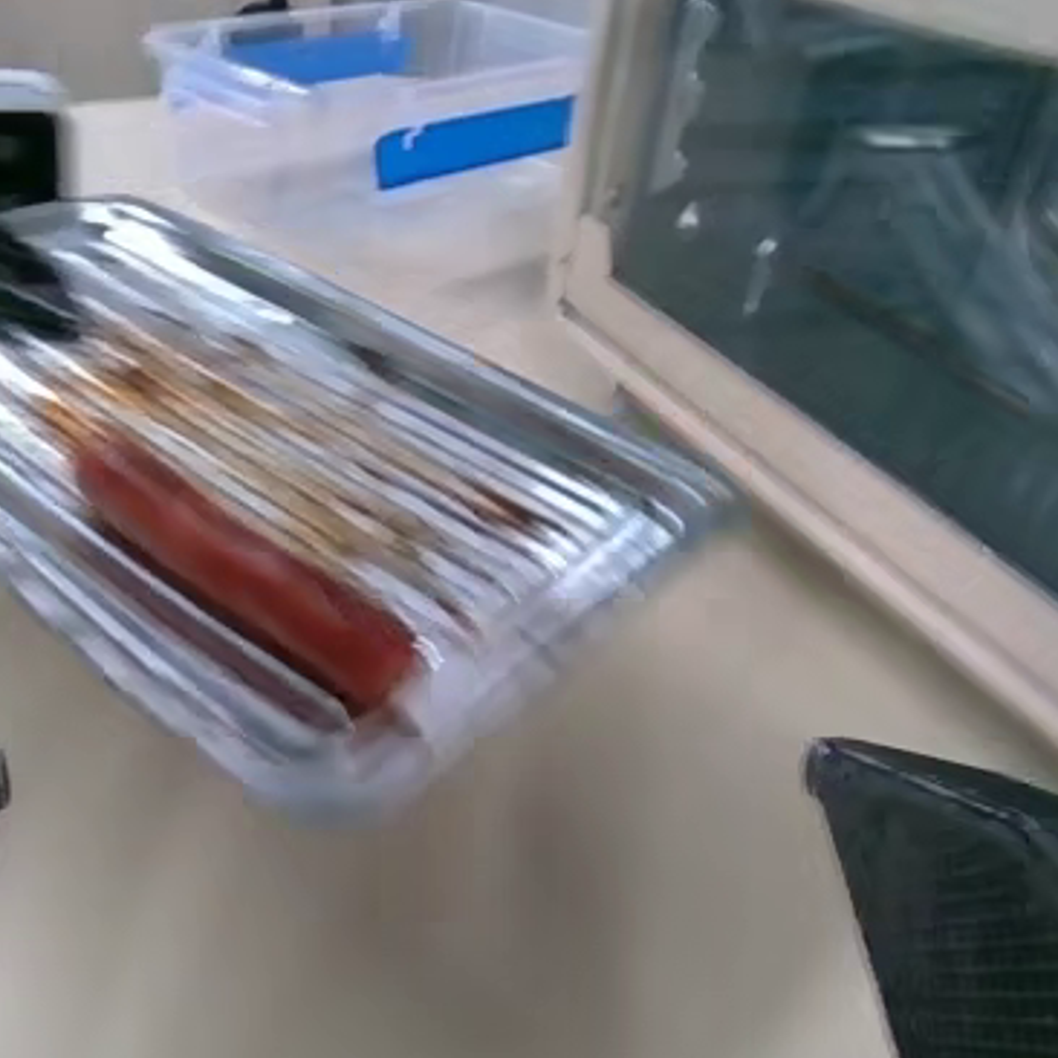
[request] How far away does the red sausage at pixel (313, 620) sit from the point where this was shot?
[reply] Roughly 19cm from the viewpoint.
